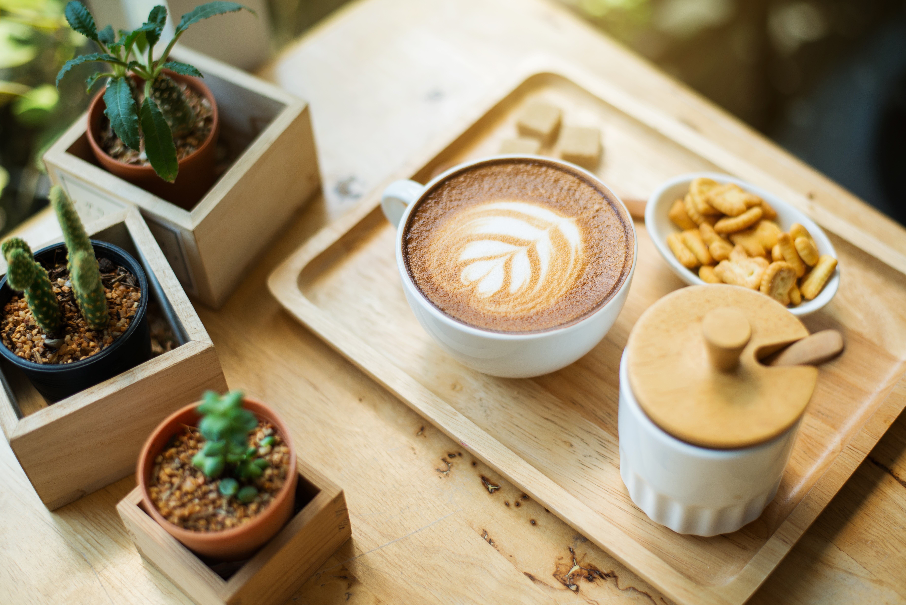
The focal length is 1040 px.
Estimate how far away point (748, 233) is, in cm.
56.0
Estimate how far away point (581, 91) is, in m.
0.665
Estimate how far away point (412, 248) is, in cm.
52.1
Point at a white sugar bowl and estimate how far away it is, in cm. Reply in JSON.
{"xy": [709, 408], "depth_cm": 43.0}
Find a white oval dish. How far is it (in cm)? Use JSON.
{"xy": [783, 218], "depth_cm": 57.5}
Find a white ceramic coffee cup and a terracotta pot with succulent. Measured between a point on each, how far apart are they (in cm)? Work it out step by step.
White ceramic coffee cup: at (489, 342), depth ≈ 48.4 cm
Terracotta pot with succulent: at (219, 476), depth ≈ 44.1 cm
Offset in the image plane ≈ 12.9 cm
Depth offset = 48.4 - 44.1 = 4.3 cm
Total distance = sqrt(offset in the image plane^2 + depth offset^2) = sqrt(12.9^2 + 4.3^2) = 13.6 cm
